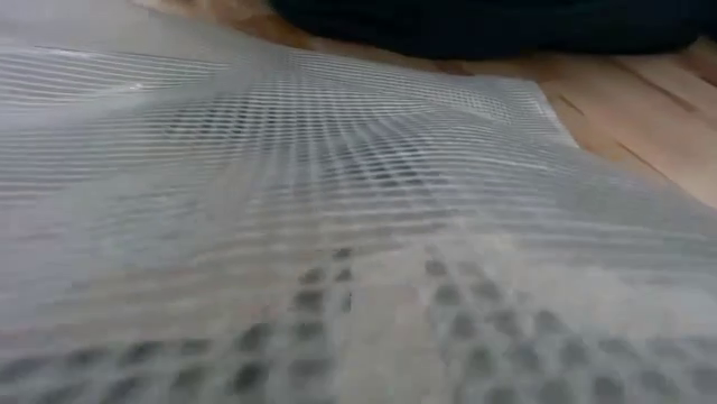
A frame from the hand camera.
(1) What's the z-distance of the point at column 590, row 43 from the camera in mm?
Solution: 266
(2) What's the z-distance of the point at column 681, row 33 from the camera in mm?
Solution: 280
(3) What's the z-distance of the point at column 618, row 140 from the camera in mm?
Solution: 218
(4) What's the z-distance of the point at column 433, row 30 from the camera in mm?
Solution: 243
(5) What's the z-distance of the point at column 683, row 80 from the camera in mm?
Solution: 274
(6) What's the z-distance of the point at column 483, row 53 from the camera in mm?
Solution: 256
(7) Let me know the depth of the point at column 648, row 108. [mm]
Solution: 244
